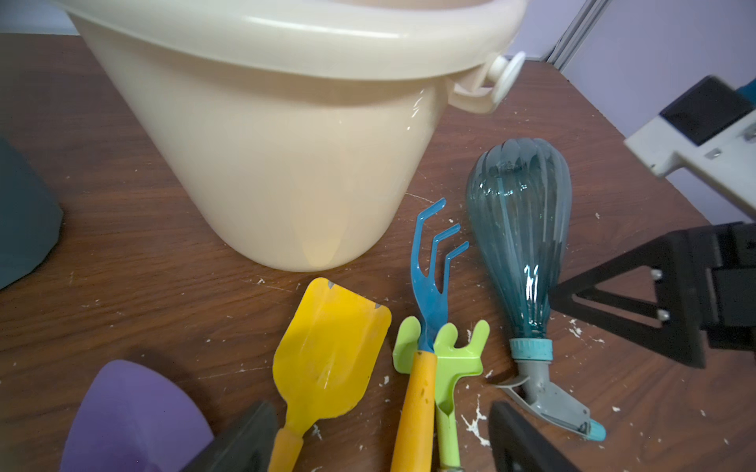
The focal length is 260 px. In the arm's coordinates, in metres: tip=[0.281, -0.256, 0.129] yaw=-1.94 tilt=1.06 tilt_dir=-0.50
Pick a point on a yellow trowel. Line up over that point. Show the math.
Yellow trowel: at (327, 353)
Going straight down, the gripper lands at: (342, 419)
Gap right in the picture: about -0.016 m
Gap up in the picture: about 0.040 m
Picture right, in the arm's axes = (cos(yaw), sin(yaw)) = (cos(-1.94), sin(-1.94)) = (-0.361, -0.933)
Picture up, in the arm's axes = (-sin(yaw), cos(yaw)) = (0.933, -0.361)
Move = gap right * picture right + gap up * picture up = -0.016 * (-0.361, -0.933) + 0.040 * (0.933, -0.361) = (0.043, 0.000) m
Goal = tip + move = (0.281, -0.256) + (0.043, 0.000) = (0.324, -0.256) m
Length of the move = sqrt(0.043^2 + 0.000^2) = 0.043 m
Lined up to begin with (within 0.02 m)? 0.043 >= 0.02, so no
